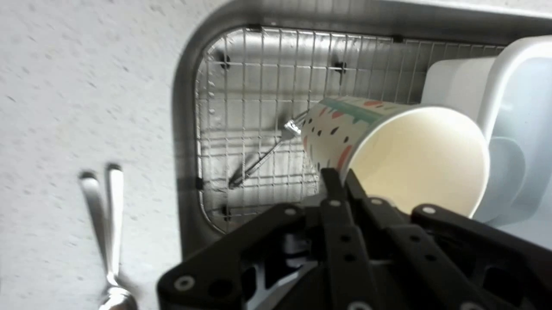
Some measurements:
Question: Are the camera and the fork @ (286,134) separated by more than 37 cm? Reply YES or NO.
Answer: YES

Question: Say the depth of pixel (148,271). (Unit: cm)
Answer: About 29.8 cm from the camera.

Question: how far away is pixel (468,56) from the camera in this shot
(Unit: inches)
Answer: It's about 22.4 in away.

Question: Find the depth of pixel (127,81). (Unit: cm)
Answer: That's 23.8 cm.

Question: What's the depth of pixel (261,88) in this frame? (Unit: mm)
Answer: Looks like 497 mm.

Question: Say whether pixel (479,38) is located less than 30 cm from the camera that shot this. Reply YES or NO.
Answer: NO

